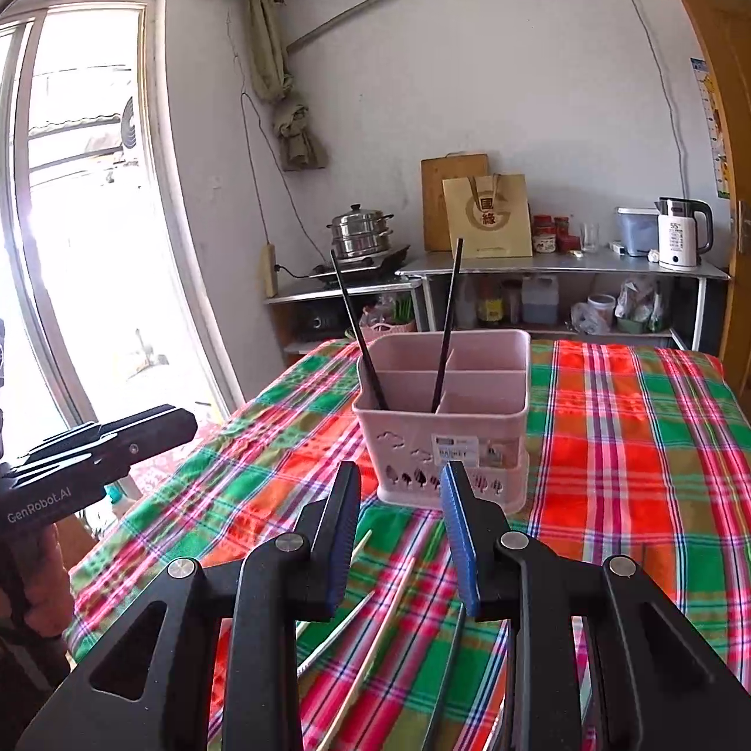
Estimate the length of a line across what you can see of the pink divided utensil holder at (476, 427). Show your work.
True span ≈ 13.8 cm
Opposite edges: (358, 420), (526, 422)
Span in pixels = √((526 - 358)² + (422 - 420)²) = 168 px
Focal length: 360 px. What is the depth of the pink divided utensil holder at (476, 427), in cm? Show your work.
Distance = focal length · true span / span in pixels = 360 · 13.8 / 168 = 29.6 cm
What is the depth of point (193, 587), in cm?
6.1
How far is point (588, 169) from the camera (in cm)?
117.0
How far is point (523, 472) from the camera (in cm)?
31.0
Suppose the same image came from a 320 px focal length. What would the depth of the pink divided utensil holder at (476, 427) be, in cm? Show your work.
Distance = focal length · true span / span in pixels = 320 · 13.8 / 168 = 26.3 cm
